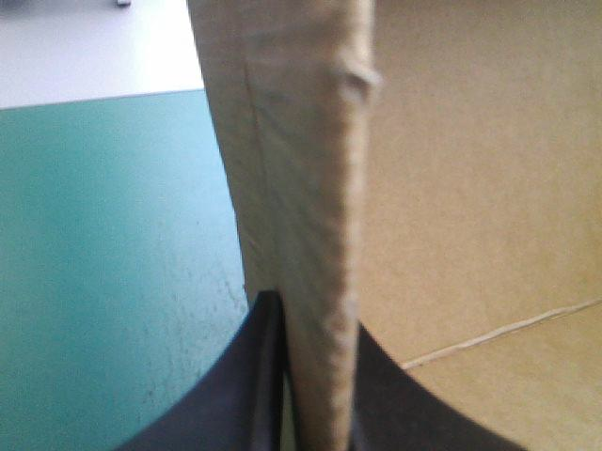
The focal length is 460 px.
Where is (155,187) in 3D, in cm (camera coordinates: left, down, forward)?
(13.4, -1.4, 44.2)

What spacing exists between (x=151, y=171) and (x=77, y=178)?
2.59 inches

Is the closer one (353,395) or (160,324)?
(353,395)

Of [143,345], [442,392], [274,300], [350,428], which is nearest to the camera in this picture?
[350,428]

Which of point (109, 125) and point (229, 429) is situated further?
point (109, 125)

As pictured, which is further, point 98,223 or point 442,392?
point 98,223

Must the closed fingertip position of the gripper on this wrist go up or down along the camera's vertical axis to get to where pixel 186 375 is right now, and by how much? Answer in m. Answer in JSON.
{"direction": "down", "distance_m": 0.104}

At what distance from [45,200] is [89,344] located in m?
0.139

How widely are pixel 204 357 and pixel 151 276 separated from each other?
8.3 cm

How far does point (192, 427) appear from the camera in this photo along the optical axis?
0.209 ft

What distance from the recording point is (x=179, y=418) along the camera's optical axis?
66 millimetres

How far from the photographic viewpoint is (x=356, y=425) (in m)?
0.063

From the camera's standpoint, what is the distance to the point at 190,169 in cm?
45.8

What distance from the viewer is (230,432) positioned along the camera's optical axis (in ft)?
0.203

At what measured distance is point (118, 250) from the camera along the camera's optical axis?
407 millimetres

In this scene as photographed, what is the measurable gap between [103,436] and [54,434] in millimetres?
34

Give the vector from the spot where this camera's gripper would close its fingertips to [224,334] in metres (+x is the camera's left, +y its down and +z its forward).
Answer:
(0.062, 0.079, 0.266)

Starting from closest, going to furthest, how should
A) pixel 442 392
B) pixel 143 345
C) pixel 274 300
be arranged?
pixel 274 300, pixel 442 392, pixel 143 345

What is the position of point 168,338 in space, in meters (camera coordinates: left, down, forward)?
(0.104, 0.110, 0.377)

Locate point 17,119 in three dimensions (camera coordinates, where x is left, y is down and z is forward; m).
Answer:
(0.271, -0.080, 0.456)

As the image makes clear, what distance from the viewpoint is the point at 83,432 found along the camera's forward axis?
338mm

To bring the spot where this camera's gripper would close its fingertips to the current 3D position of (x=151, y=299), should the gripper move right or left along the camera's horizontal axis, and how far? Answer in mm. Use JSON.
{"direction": "left", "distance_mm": 123}

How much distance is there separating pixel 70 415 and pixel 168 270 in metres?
0.127

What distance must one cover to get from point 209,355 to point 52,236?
171 mm

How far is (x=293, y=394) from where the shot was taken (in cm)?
9.9

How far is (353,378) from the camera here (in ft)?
0.252

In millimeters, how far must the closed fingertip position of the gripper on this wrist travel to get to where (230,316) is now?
288
